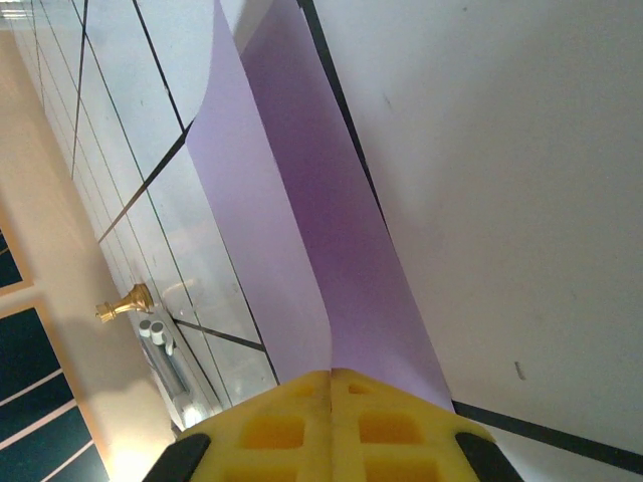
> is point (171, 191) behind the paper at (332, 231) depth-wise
Yes
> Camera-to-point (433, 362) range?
Around 0.093 m
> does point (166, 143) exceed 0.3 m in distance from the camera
No
